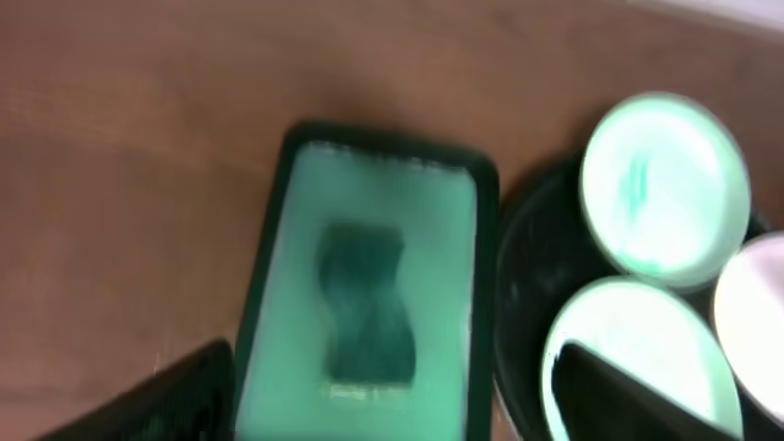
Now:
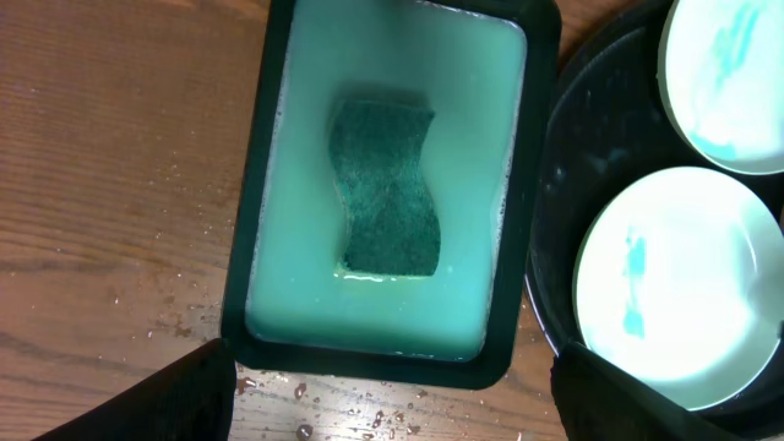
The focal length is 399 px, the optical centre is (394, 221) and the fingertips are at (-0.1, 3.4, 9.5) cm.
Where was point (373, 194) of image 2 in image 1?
[355, 313]
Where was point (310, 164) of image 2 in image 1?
[302, 290]
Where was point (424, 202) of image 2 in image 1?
[401, 320]
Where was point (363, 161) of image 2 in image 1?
[347, 283]
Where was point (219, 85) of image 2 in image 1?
[227, 227]
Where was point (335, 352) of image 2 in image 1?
out of view
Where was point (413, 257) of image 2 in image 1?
[393, 372]
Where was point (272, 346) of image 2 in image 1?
out of view
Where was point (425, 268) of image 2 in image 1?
[404, 383]
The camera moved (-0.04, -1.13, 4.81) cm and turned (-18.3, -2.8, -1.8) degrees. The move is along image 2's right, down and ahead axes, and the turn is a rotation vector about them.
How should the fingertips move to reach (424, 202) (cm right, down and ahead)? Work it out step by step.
Same point in image 1: (401, 320)
Lens distortion: small
Without the rotation = (401, 320) rotated by (18.3, 2.8, 1.8) degrees = (419, 191)
Disparity in y = 191 - 202 = -11 px
Pixels from centre = 191 - 221 = -30 px
Depth = (focal length * move down - pixels from centre * move ahead) / disparity = (399 * (-1.13) - (-30) * 4.81) / (-11) = (-450.87 - (-144.3)) / (-11) = -306.57 / (-11) = 27.9 cm
Right of the camera = (x - centre x) * depth / focal length = (424 - 394) * 27.9 / 399 = 2.1 cm
Down from the camera = (y - centre y) * depth / focal length = (202 - 221) * 27.9 / 399 = -1.3 cm
From the fingertips = (right, down, depth) - fingertips = (2.1, -1.3, 27.9) - (-0.1, 3.4, 9.5) = (2.2, -4.7, 18.4) cm
Is that point where the fingertips would close? no
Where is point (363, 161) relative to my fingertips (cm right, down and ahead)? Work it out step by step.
Same point in image 1: (347, 283)
Lens distortion: small
Without the rotation = (347, 283) rotated by (18.3, 2.8, 1.8) degrees = (367, 153)
Disparity in y = 153 - 161 = -8 px, too small to triangulate
Depth by eye ≈ 26.1 cm
Right of the camera = (x - centre x) * depth / focal length = (363 - 394) * 26.1 / 399 = -2.0 cm
Down from the camera = (y - centre y) * depth / focal length = (161 - 221) * 26.1 / 399 = -3.9 cm
From the fingertips = (right, down, depth) - fingertips = (-2.0, -3.9, 26.1) - (-0.1, 3.4, 9.5) = (-1.9, -7.3, 16.6) cm
Is that point where the fingertips would close? no
